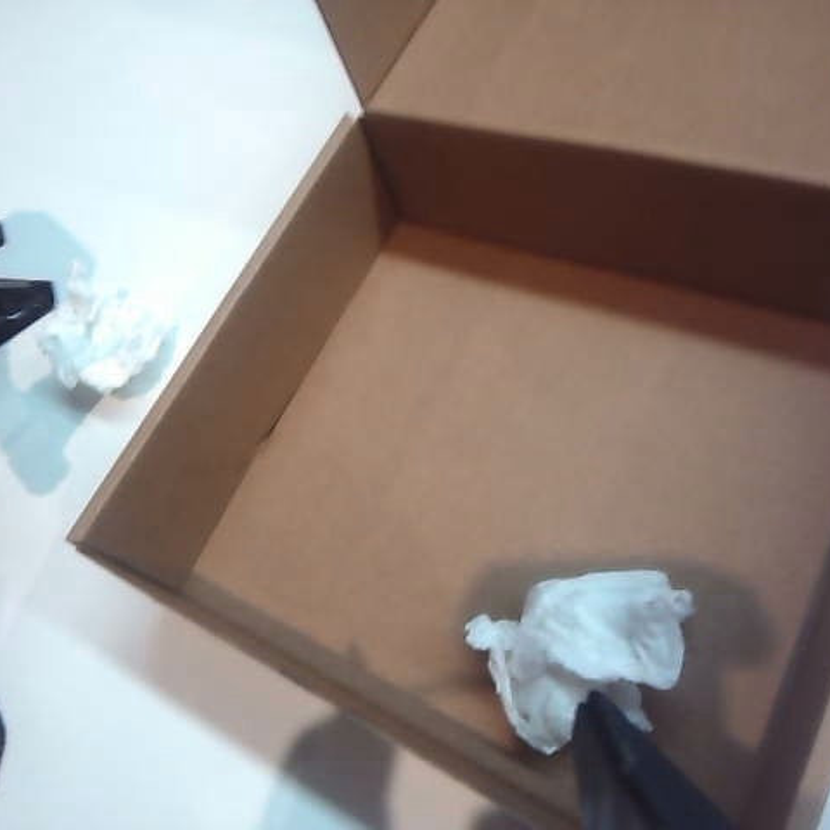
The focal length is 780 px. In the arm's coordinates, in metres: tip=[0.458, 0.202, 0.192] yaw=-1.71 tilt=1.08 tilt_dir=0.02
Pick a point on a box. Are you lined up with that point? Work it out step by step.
Box: at (566, 319)
Going straight down, the gripper lands at: (457, 790)
Offset right in the picture ~ 0.040 m
Offset up in the picture ~ 0.160 m
Picture right, in the arm's axes = (cos(yaw), sin(yaw)) = (cos(-1.71), sin(-1.71)) = (-0.139, -0.990)
Picture up, in the arm's axes = (-sin(yaw), cos(yaw)) = (0.990, -0.139)
Move = offset right * picture right + offset up * picture up = 0.040 * (-0.139, -0.990) + 0.160 * (0.990, -0.139) = (0.153, -0.062) m
New position = tip + move = (0.458, 0.202) + (0.153, -0.062) = (0.611, 0.140) m
Distance to move = sqrt(0.153**2 + (-0.062)**2) = 0.165 m
Lined up (within 0.02 m)? 0.165 >= 0.02, so no
